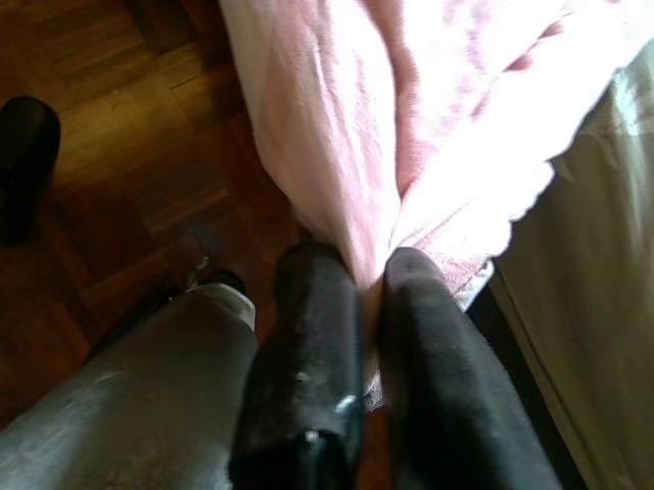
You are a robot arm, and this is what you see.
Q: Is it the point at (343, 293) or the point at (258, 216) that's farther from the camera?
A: point at (258, 216)
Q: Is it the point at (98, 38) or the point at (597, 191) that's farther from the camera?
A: point at (98, 38)
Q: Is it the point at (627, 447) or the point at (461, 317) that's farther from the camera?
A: point at (627, 447)
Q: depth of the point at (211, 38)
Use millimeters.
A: 633
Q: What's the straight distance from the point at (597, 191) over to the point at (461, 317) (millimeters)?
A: 321
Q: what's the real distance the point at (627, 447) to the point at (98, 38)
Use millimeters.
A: 849
